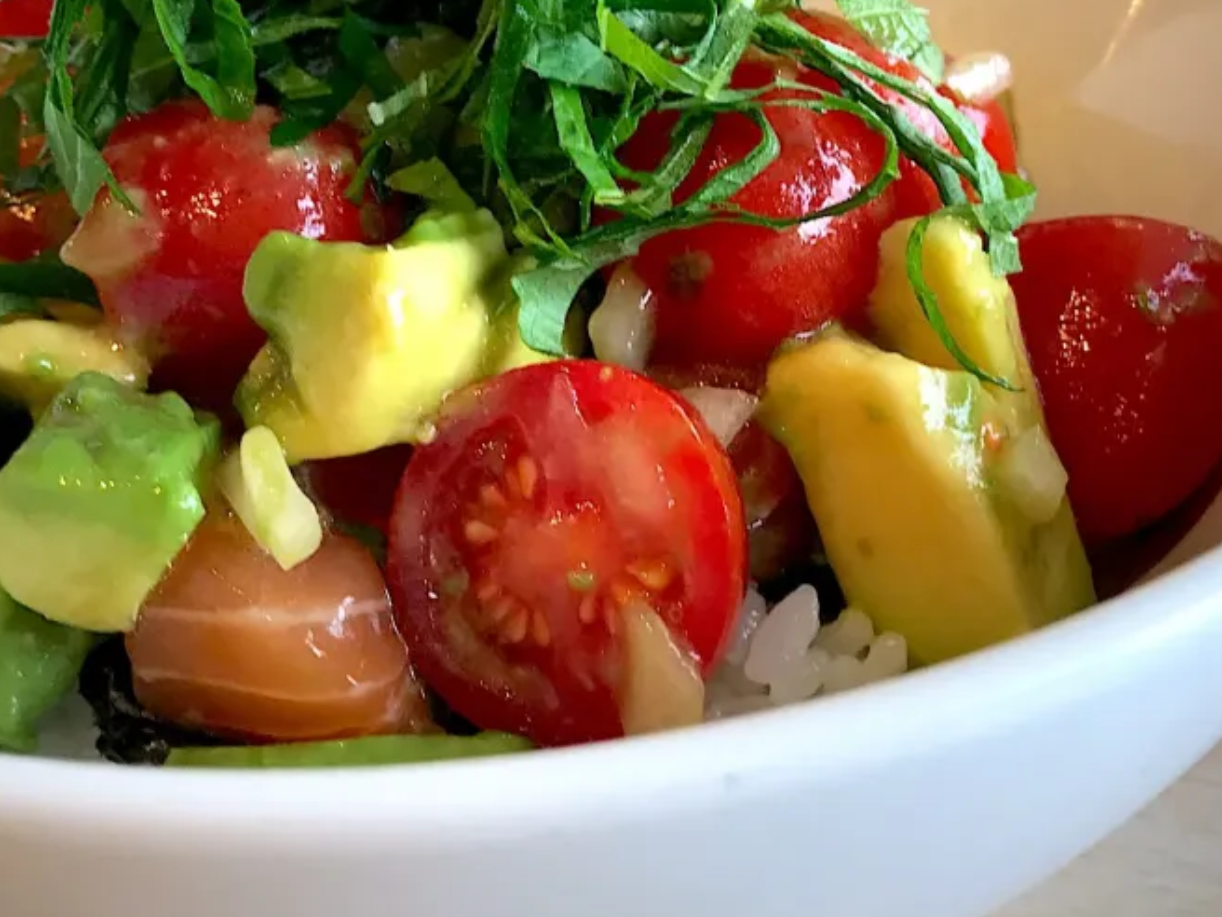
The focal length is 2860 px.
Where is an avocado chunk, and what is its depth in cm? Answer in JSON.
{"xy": [917, 498], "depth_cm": 21.8}
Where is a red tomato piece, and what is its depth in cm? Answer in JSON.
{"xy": [561, 545], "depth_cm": 21.6}
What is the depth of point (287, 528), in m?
0.212
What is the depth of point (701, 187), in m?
0.232
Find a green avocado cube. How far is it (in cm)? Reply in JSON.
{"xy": [95, 504], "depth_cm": 20.8}
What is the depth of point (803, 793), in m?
0.174
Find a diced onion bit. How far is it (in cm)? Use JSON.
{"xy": [656, 675], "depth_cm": 21.2}
